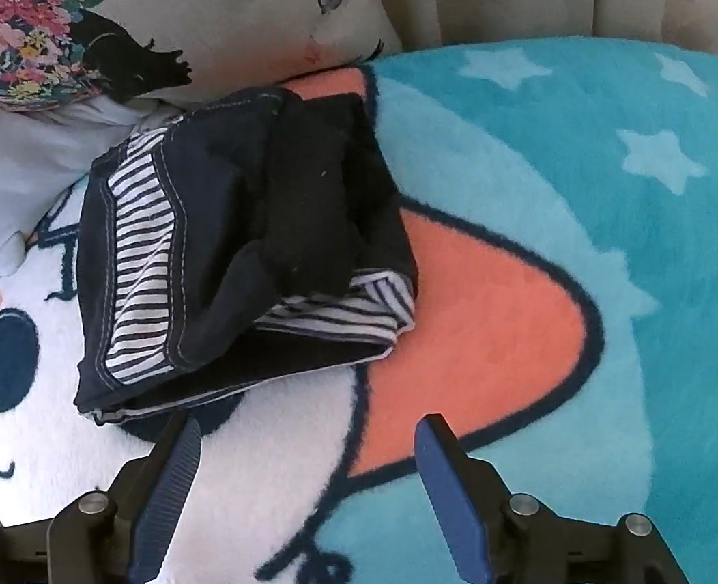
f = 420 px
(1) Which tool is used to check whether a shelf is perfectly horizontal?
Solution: A spirit level
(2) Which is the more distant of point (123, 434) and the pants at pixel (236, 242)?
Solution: Point (123, 434), it's more distant.
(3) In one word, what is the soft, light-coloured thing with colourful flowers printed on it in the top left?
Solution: Pillow
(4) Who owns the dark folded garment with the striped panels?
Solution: I can't tell who owns it from the photo.
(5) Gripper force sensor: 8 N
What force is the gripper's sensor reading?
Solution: 8 N
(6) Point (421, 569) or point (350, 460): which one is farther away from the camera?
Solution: I think point (350, 460).
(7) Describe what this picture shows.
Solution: A dark folded garment with black-and-white striped panels lies on a teal blanket with stars and a cartoon animal, with a gripper's two jaws at the bottom.
